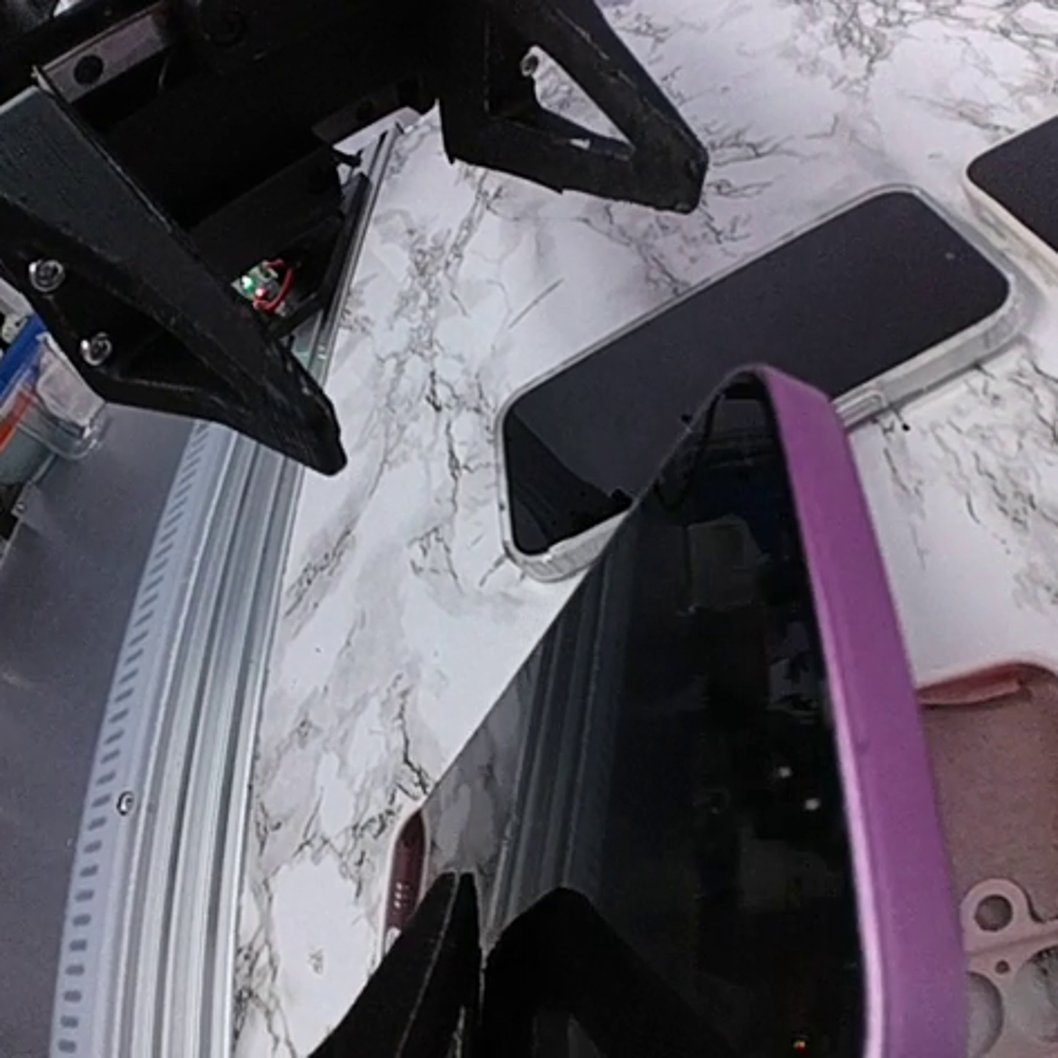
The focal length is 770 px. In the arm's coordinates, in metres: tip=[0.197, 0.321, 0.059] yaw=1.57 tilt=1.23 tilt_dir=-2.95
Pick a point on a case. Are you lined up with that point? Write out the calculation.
Case: at (980, 341)
Spot straight below the gripper: (718, 951)
Gap right in the picture: about 0.088 m
Gap up in the picture: about 0.113 m
Picture right, in the arm's axes = (cos(yaw), sin(yaw)) = (cos(1.57), sin(1.57)) = (0.001, 1.000)
Picture up, in the arm's axes = (-sin(yaw), cos(yaw)) = (-1.000, 0.001)
Move = gap right * picture right + gap up * picture up = 0.088 * (0.001, 1.000) + 0.113 * (-1.000, 0.001) = (-0.113, 0.088) m
New position = tip + move = (0.197, 0.321) + (-0.113, 0.088) = (0.084, 0.409) m
Length of the move = sqrt((-0.113)^2 + 0.088^2) = 0.143 m
Lined up (within 0.02 m)? 0.143 >= 0.02, so no
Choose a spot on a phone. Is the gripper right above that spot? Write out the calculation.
Phone: at (875, 305)
Spot straight below the gripper: (718, 951)
Gap right in the picture: about 0.069 m
Gap up in the picture: about 0.137 m
Picture right, in the arm's axes = (cos(yaw), sin(yaw)) = (cos(1.57), sin(1.57)) = (0.001, 1.000)
Picture up, in the arm's axes = (-sin(yaw), cos(yaw)) = (-1.000, 0.001)
Move = gap right * picture right + gap up * picture up = 0.069 * (0.001, 1.000) + 0.137 * (-1.000, 0.001) = (-0.137, 0.069) m
New position = tip + move = (0.197, 0.321) + (-0.137, 0.069) = (0.060, 0.390) m
Length of the move = sqrt((-0.137)^2 + 0.069^2) = 0.153 m
Lined up (within 0.02 m)? 0.153 >= 0.02, so no
